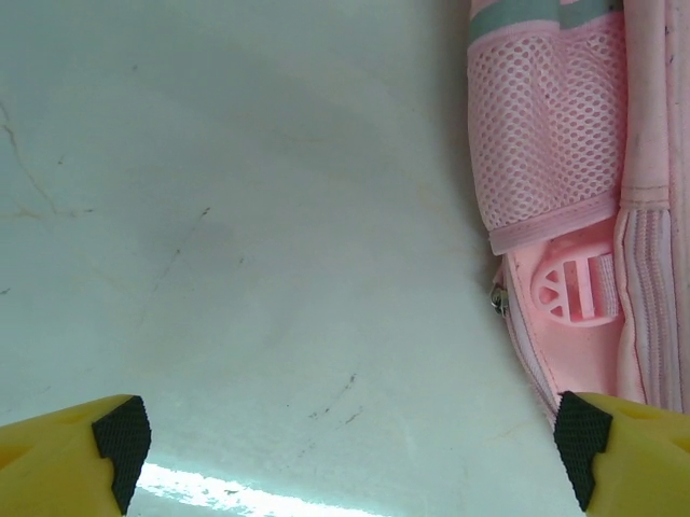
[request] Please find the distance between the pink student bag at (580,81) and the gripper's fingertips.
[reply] Distance is 14.5 centimetres.
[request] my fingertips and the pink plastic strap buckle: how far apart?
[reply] Estimated at 12.2 centimetres.
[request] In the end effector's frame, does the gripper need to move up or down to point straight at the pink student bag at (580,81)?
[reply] It's up.
